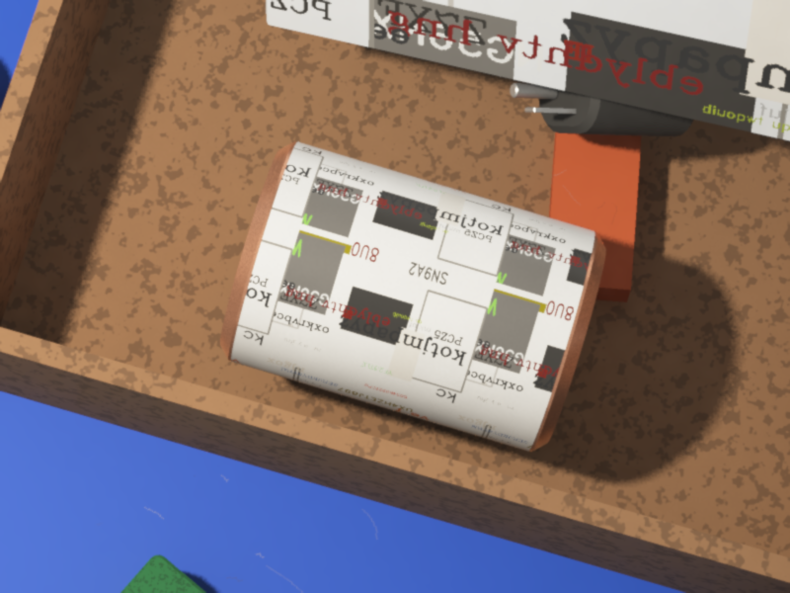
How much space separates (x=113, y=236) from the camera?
3.256 feet

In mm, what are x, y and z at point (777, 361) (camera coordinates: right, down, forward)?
(129, 22, 981)

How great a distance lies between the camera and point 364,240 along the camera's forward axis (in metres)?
0.902

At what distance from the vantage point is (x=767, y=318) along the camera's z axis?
0.985 meters

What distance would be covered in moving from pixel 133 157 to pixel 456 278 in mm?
152

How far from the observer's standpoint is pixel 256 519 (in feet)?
3.189

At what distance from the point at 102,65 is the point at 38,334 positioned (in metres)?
0.098

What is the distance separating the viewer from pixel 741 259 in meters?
0.990

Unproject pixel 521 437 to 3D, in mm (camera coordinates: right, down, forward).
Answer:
(40, 45, 920)

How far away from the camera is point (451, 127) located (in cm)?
100.1

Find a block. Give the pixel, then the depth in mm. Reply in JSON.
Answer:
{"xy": [599, 199], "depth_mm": 977}

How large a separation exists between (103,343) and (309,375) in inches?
3.75

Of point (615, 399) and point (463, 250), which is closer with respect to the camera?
point (463, 250)

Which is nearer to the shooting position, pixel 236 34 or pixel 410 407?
pixel 410 407

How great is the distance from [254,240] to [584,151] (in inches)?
5.39

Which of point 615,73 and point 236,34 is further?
point 236,34

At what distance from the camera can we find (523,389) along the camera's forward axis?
2.968ft

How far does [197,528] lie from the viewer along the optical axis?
38.24 inches
